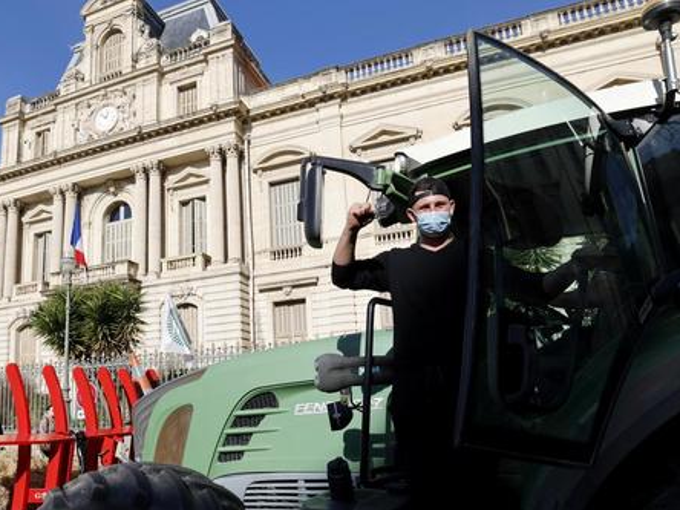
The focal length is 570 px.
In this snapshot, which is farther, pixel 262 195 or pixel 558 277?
pixel 262 195

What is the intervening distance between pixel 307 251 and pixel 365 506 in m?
20.3

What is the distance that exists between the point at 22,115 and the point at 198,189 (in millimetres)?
11129

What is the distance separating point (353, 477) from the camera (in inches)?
83.0

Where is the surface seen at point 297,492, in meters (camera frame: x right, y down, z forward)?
(-0.17, 0.95, 2.25)

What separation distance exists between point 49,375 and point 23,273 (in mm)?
26567

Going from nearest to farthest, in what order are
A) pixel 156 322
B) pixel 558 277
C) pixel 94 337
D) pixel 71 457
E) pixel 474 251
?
pixel 474 251, pixel 558 277, pixel 71 457, pixel 94 337, pixel 156 322

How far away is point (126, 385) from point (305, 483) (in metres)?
2.36

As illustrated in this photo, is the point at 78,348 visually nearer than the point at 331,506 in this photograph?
No

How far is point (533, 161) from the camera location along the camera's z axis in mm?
1837

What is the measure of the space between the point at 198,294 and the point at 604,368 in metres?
21.5

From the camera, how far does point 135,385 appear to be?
4.40 metres

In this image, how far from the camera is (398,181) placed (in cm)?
220

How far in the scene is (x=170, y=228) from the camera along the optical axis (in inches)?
957

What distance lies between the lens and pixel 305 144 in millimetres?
22656

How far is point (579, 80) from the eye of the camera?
62.7ft

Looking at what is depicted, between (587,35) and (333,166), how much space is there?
20.0m

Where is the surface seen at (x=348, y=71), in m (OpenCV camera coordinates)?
(0.32, -7.31, 22.80)

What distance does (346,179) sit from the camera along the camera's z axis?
66.7 feet

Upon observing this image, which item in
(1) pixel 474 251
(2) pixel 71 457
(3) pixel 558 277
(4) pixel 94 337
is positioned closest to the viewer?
(1) pixel 474 251

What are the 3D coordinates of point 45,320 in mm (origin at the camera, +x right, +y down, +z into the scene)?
(-9233, 2060, 17443)

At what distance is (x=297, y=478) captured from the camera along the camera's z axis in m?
2.28

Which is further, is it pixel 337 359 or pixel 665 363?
pixel 337 359
